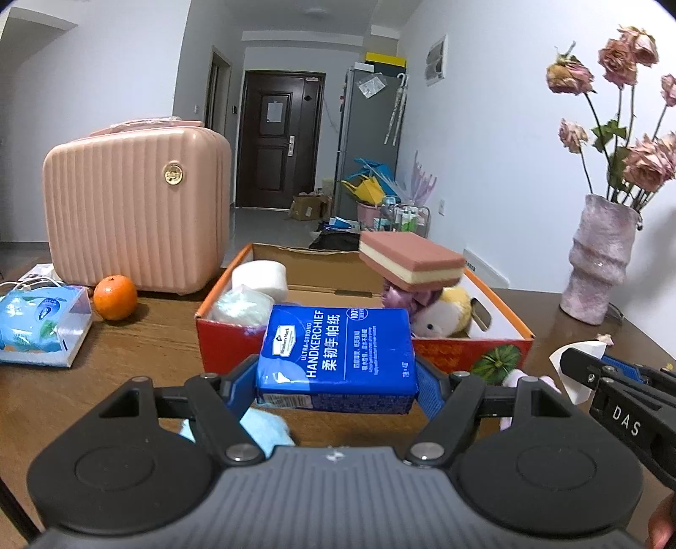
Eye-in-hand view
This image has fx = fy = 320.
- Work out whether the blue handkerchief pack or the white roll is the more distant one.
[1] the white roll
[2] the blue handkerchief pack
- 1
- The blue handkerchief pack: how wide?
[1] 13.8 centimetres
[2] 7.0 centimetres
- 2
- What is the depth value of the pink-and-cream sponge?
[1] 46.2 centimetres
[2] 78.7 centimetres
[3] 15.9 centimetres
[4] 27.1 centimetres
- 4
